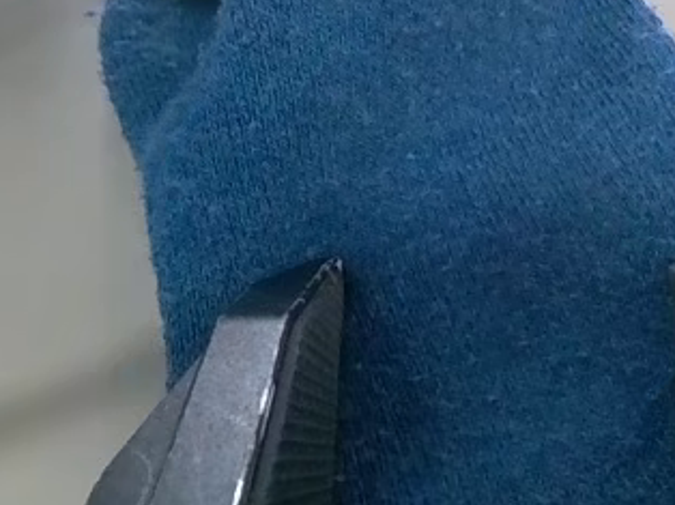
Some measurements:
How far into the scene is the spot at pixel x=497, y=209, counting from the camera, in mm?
It's 104 mm away.

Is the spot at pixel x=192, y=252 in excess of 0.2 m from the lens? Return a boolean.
False

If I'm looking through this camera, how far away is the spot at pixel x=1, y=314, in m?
Maybe 0.115 m.

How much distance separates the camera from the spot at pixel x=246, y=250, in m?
Roughly 0.102 m from the viewpoint.

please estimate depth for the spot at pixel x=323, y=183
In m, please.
0.103 m from the camera.

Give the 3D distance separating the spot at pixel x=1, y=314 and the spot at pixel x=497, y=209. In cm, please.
Best guess: 6.5 cm.

